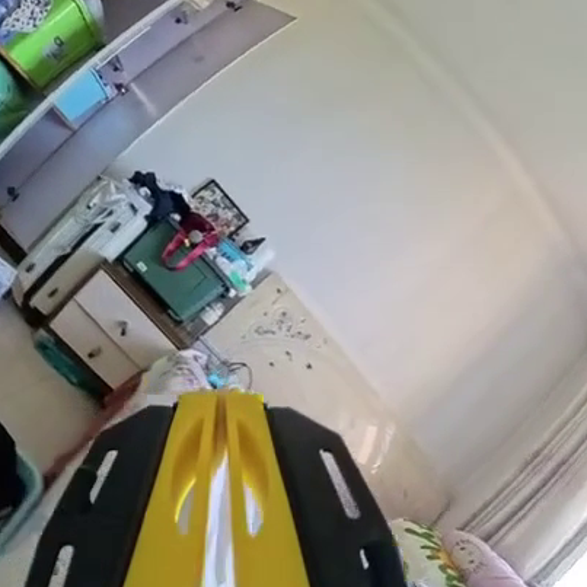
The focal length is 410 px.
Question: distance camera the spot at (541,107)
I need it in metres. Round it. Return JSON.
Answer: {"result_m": 2.5}

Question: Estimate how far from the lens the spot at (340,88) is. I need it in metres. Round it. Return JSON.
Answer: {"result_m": 2.3}

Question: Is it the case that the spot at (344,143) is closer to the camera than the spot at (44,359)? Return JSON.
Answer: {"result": false}

